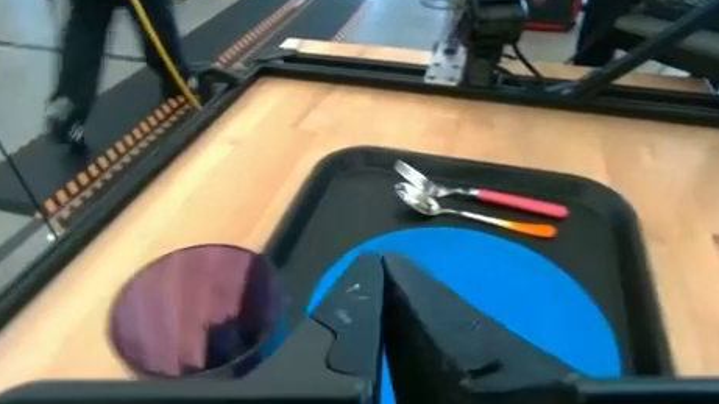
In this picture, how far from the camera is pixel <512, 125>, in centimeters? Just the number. 73.2
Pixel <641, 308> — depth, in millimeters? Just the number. 447
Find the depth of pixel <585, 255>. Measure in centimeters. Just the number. 52.3
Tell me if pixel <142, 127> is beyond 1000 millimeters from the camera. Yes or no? Yes.
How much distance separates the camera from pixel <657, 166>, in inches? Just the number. 25.7
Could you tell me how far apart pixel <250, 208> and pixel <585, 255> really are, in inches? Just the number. 14.3
